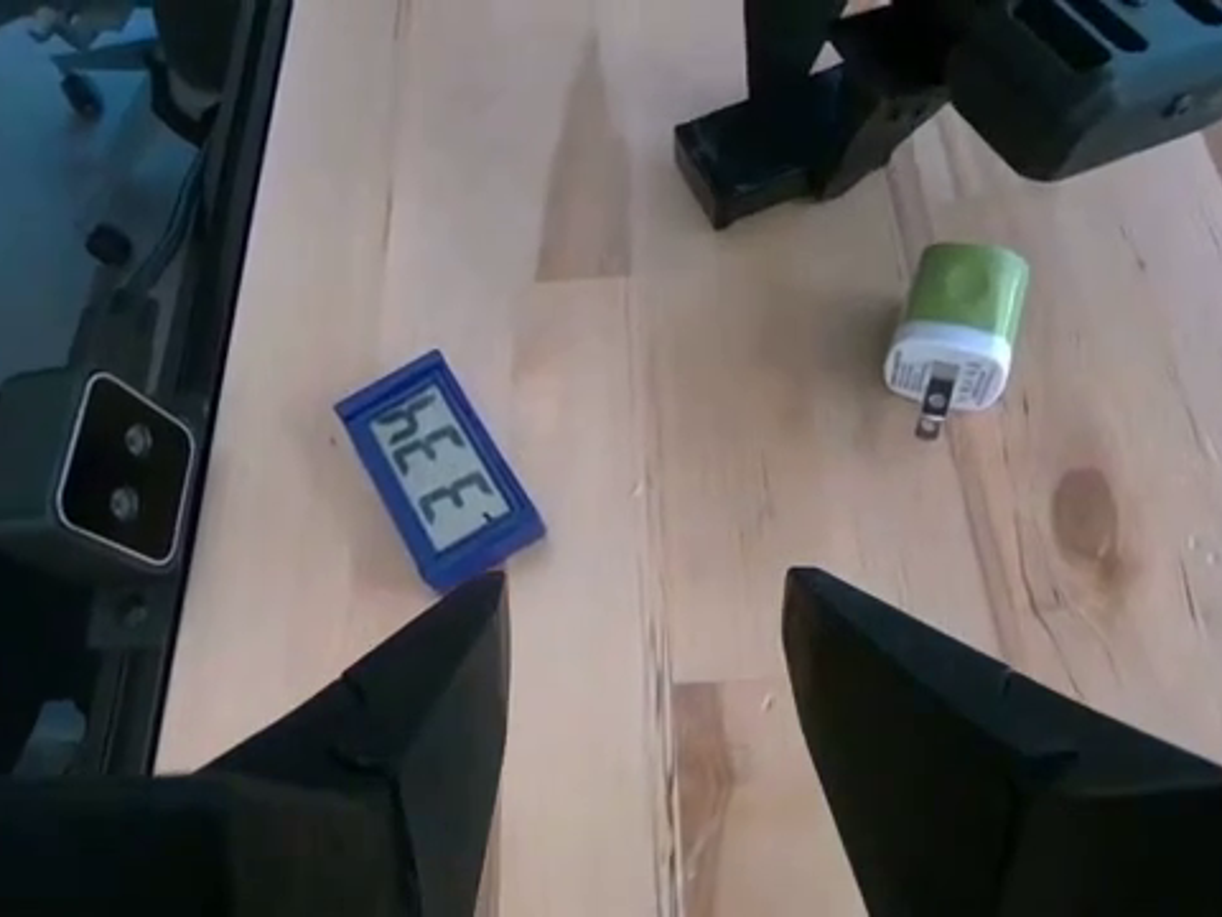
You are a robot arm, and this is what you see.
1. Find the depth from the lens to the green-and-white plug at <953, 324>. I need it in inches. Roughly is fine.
8 inches
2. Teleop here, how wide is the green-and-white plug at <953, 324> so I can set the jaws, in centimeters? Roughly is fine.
3 centimeters
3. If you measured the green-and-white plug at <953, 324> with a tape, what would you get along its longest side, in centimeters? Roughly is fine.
5 centimeters
